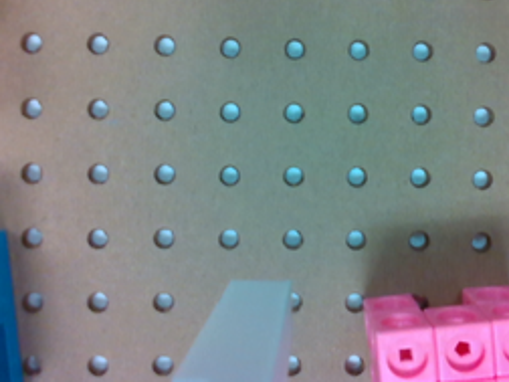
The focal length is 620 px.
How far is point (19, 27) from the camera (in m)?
0.233
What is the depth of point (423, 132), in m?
0.239
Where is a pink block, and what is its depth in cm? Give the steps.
Position in the image: (461, 326)
Endpoints: (437, 346), (491, 340)
Apparent span = √((491 - 437)² + (346 - 340)²) = 54 px
Real span ≈ 1.8 cm
Distance from the camera = focal length · real span / apparent span = 620 · 1.8 / 54 = 20.7 cm
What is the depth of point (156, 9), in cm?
23.4
